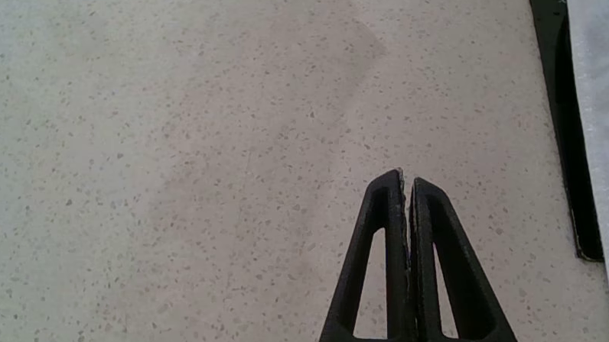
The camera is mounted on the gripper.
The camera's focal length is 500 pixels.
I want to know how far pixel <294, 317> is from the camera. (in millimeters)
Close to 286 millimeters.

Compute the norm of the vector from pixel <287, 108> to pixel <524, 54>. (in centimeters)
My estimate is 19.1 centimeters.

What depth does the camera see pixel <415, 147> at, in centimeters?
34.2 centimeters or so.

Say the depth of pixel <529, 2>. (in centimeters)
Roughly 41.5 centimeters from the viewpoint.

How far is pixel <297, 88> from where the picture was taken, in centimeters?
Depth: 38.0 centimeters.

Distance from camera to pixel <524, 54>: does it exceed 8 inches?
yes

